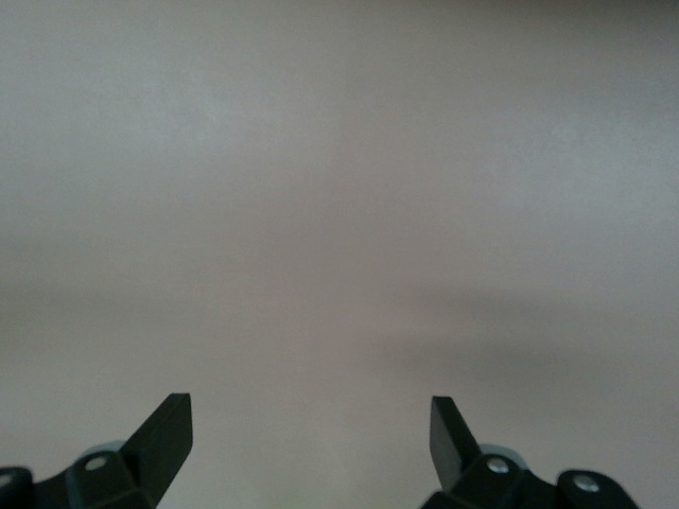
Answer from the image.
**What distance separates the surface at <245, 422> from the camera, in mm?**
~604 mm

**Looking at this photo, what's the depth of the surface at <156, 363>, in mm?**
~591 mm

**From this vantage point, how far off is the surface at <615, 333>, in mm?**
~577 mm

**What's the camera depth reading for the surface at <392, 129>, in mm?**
~537 mm

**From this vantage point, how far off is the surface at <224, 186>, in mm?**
~550 mm

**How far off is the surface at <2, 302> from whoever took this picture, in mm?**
~578 mm

